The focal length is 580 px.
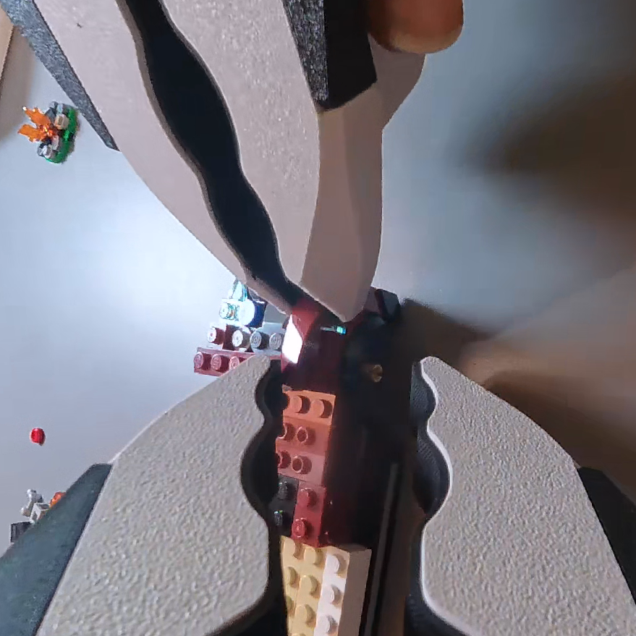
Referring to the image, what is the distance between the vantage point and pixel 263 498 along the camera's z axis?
0.10m

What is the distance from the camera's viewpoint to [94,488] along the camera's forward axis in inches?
3.45

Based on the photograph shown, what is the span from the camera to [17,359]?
0.34m

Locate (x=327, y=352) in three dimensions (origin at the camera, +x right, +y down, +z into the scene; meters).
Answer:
(0.003, 0.011, 0.149)

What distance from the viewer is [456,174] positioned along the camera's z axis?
6.76 inches

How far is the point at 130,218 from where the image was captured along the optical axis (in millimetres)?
287

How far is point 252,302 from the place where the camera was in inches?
6.90

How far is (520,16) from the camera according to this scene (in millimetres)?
169

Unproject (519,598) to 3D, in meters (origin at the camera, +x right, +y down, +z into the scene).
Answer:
(0.025, 0.035, 0.067)

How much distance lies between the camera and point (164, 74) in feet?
0.41

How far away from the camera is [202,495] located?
85mm

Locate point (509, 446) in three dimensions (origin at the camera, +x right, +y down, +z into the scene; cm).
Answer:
(3.2, 2.3, 9.5)
